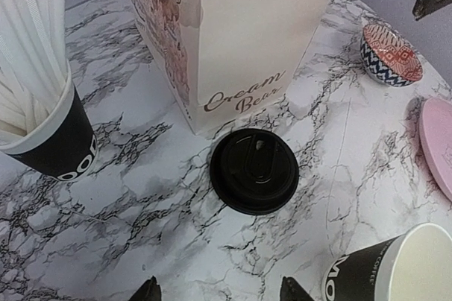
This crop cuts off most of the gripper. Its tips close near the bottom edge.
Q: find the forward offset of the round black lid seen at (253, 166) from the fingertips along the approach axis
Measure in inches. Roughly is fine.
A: 6
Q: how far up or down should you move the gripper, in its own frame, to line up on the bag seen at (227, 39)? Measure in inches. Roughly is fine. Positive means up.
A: +4
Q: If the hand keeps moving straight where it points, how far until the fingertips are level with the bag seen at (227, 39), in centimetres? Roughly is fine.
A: 11
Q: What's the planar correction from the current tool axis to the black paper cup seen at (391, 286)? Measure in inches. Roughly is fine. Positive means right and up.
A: [+4, -1]
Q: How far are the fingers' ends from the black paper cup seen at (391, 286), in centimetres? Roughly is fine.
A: 10
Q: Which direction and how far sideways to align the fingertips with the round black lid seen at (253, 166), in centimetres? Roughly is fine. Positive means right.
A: +3
